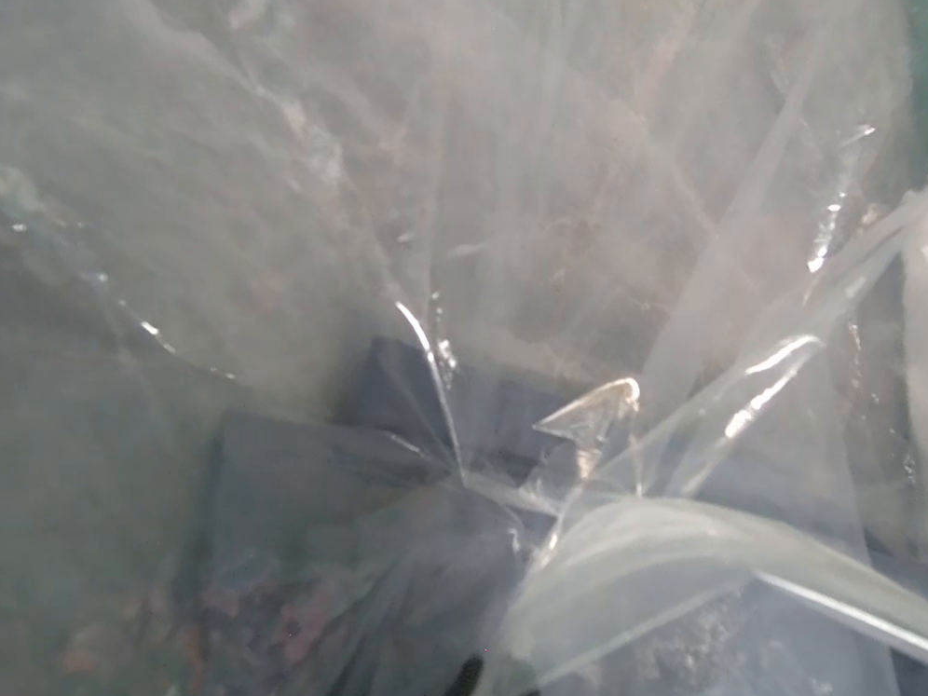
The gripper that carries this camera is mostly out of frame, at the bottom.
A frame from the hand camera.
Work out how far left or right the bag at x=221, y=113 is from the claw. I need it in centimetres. 5.4 cm left, approximately.
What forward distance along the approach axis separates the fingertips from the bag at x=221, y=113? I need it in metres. I'd say 0.059 m.
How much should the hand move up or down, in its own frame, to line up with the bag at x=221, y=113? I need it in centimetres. Move 7.0 cm up.
